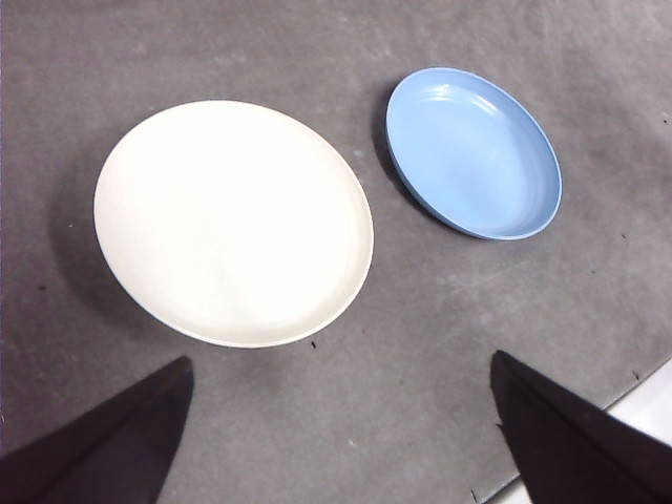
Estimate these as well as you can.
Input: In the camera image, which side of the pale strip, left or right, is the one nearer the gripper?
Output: left
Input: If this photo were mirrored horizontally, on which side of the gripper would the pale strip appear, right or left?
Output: left
